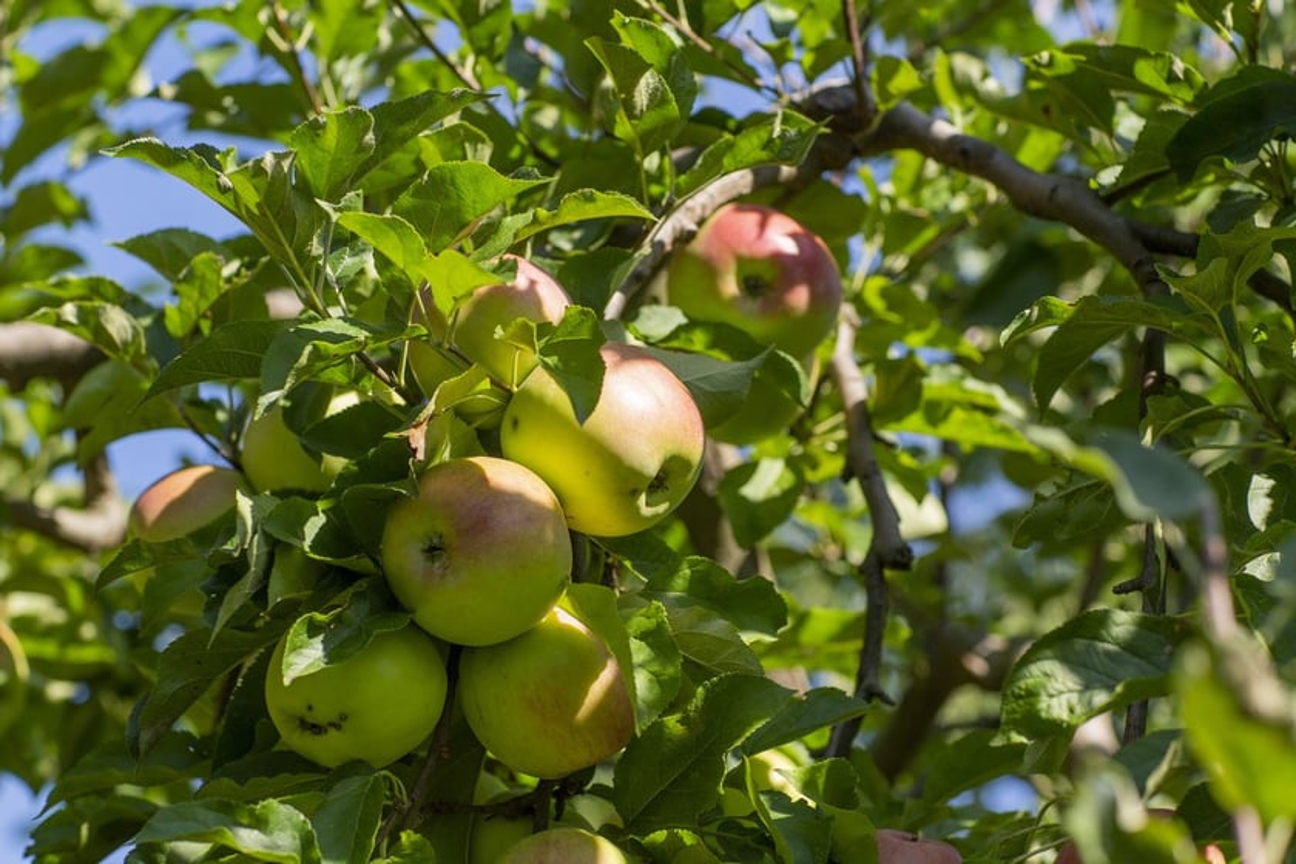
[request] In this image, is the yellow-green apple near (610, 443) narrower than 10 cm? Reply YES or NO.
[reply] YES
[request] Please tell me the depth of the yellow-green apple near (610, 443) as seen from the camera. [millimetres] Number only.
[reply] 785
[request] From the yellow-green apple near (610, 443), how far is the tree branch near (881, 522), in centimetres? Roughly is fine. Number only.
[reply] 29
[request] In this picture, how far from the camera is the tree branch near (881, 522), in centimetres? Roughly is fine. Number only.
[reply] 105
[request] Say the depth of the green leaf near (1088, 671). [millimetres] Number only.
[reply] 702
